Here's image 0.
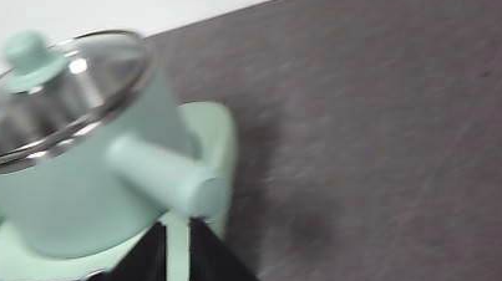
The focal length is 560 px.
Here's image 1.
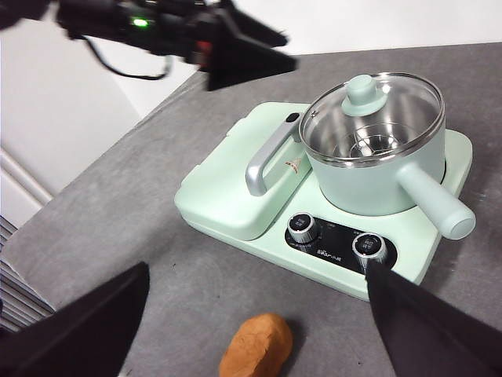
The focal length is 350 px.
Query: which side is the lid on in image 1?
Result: Right
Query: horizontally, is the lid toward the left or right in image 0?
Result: Left
